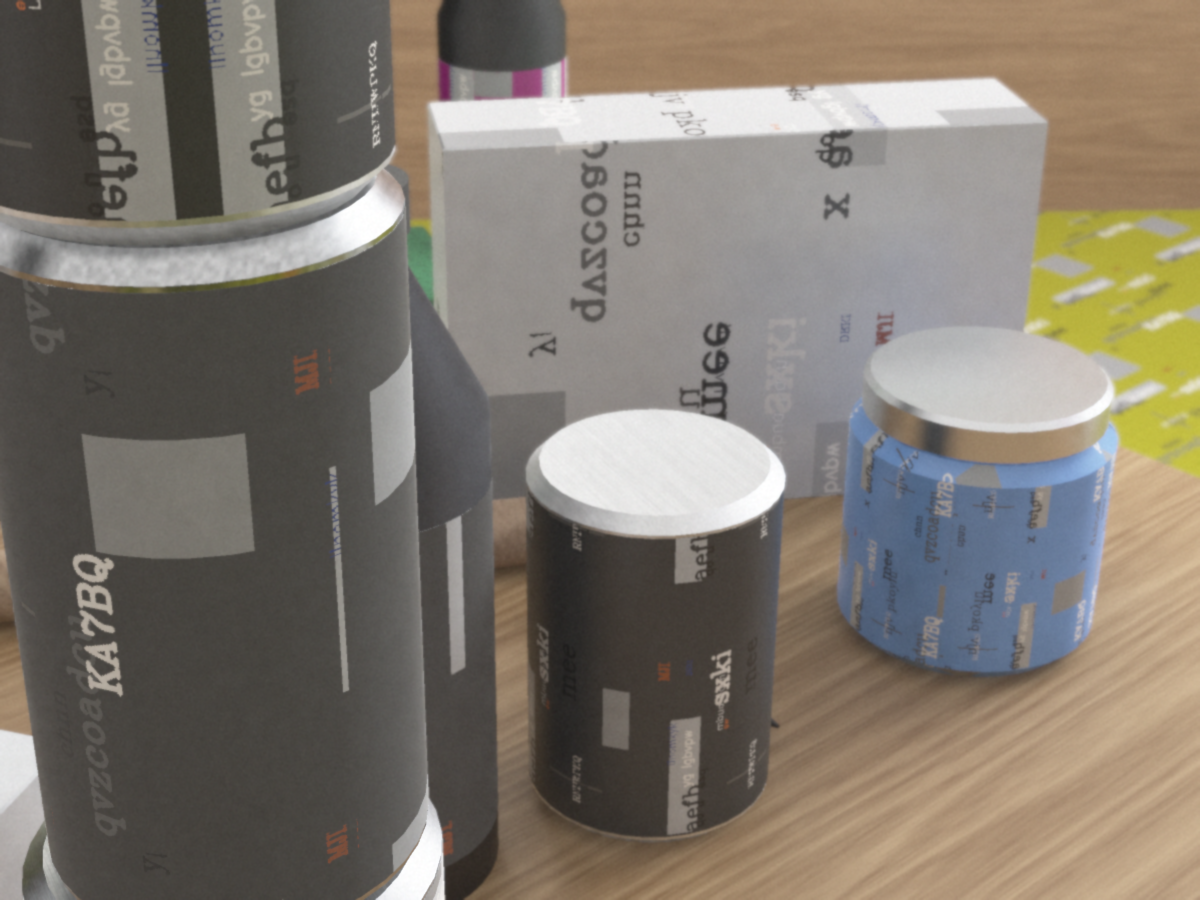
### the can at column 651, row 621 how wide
7 cm

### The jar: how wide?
9 cm

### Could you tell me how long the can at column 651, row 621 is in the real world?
13 cm

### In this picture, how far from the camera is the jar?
62 cm

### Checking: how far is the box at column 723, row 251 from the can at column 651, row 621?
22 cm

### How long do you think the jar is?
12 cm

